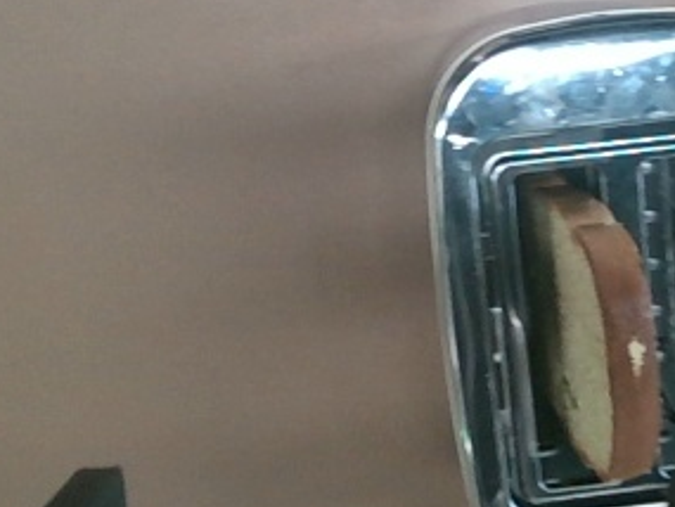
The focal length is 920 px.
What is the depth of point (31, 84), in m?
0.534
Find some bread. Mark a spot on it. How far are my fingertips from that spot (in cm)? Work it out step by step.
Where the fingertips would meet: pixel (407, 494), depth ≈ 16.4 cm
Bread: pixel (595, 328), depth ≈ 33.5 cm
Forward = object depth - fingertip depth = 33.5 - 16.4 = 17.1 cm
Right of the fingertips ≈ 5.7 cm
Down from the fingertips ≈ 0.2 cm
Straight-line distance = sqrt(forward^2 + right^2 + down^2) = sqrt(17.1^2 + 5.7^2 + 0.2^2) = 18.0 cm
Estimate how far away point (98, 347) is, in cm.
56.2
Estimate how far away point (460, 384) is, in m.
0.385
